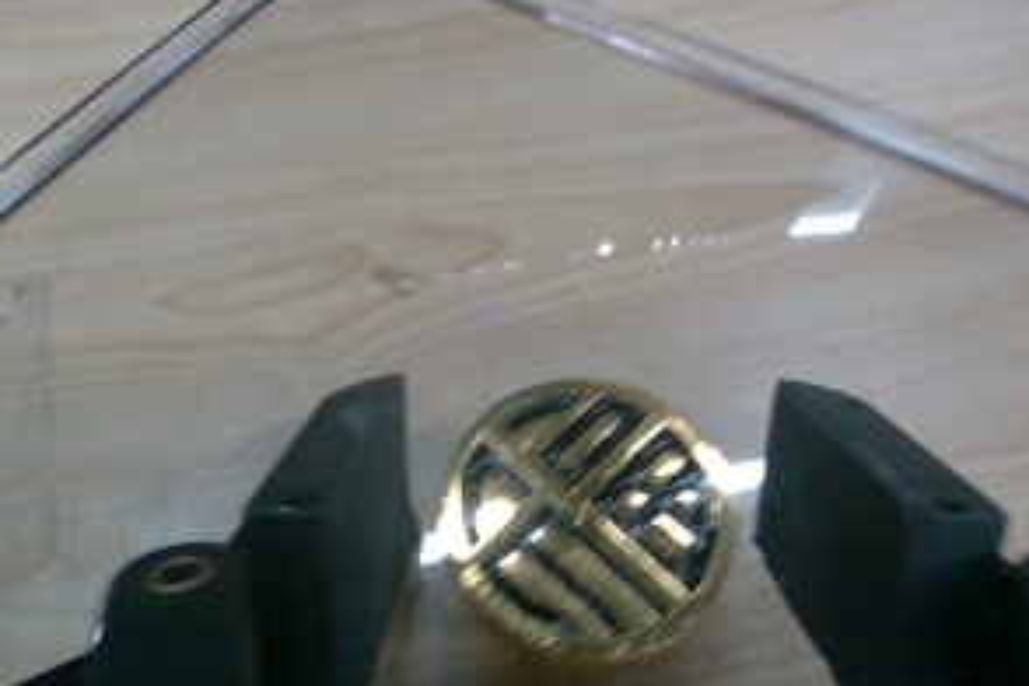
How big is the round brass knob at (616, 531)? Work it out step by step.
Actual size ≈ 3.1 cm
Endpoints: (451, 465), (721, 573)
Size in pixels = √((721 − 451)² + (573 − 465)²) = 291 px
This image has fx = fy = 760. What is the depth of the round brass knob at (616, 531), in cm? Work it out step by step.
Distance from the camera = focal length × actual size ÷ size in pixels = 760 × 3.1 ÷ 291 = 8.1 cm
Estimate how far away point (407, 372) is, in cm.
12.9
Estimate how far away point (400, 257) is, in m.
0.140
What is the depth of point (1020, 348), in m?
0.140
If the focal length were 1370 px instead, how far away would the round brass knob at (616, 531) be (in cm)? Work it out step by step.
Distance from the camera = focal length × actual size ÷ size in pixels = 1370 × 3.1 ÷ 291 = 14.6 cm
